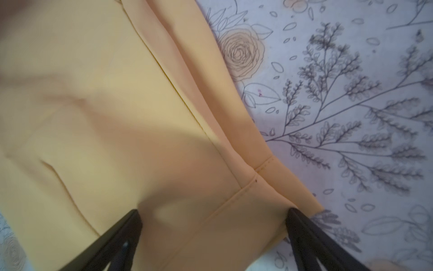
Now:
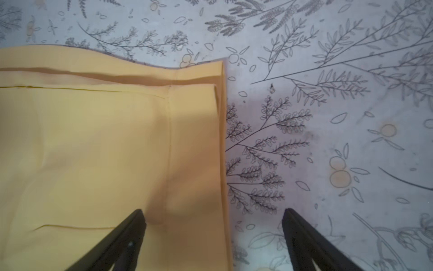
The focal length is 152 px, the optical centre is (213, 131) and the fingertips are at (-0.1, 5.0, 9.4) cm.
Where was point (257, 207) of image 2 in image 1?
[380, 184]
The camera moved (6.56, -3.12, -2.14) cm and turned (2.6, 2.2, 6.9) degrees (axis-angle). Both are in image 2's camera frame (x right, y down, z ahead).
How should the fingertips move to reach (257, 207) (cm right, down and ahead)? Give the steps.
Match in image 1: (380, 184)
Lens distortion: small
Without the rotation = (380, 184) rotated by (-2.6, -2.2, -6.9) degrees = (375, 170)
Disparity in x = 375 - 257 = 118 px
Pixels from centre = 375 - 213 = 162 px
Depth = (focal length * move right - pixels from centre * move ahead) / disparity = (152 * 6.56 - 162 * (-2.14)) / 118 = (997.12 - (-346.68)) / 118 = 1343.8 / 118 = 11.4 cm
Right of the camera ≈ 3.2 cm
Down from the camera ≈ 5.3 cm
Offset = (right, down, depth) - fingertips = (3.2, 5.3, 11.4) - (-0.1, 5.0, 9.4) = (3.3, 0.3, 2.0) cm
Between the fingers? no
